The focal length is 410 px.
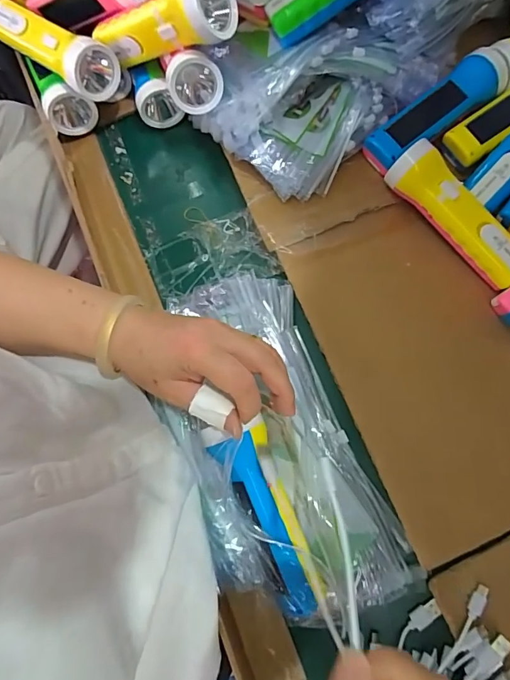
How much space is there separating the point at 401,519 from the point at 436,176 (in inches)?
12.47

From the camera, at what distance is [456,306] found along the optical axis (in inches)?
15.57

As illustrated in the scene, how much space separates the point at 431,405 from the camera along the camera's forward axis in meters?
0.385

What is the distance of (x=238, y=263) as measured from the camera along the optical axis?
1.454ft

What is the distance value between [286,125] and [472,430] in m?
0.352

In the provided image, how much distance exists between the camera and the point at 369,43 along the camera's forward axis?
39.3cm

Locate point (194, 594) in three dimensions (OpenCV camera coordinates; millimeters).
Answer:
(-43, 186, 312)

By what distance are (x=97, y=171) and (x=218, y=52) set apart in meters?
0.193

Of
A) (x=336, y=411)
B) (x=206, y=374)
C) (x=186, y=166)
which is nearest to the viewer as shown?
(x=206, y=374)

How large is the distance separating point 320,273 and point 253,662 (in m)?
0.353

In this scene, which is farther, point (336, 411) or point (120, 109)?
point (120, 109)

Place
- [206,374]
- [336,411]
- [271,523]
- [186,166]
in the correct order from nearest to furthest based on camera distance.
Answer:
[206,374] → [271,523] → [336,411] → [186,166]

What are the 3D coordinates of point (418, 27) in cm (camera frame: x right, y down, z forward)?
(16.1, -30.7, 38.0)

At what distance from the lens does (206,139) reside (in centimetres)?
48.6

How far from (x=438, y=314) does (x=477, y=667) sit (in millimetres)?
289

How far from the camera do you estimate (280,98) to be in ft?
1.290

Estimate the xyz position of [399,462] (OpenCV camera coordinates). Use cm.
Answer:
(13.2, 11.1, 36.9)

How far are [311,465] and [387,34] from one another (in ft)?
1.368

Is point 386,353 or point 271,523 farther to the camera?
point 386,353

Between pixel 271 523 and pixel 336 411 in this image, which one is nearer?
pixel 271 523

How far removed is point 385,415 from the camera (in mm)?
380

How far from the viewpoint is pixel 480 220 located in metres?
0.375

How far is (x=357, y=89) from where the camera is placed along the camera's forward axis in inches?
15.85
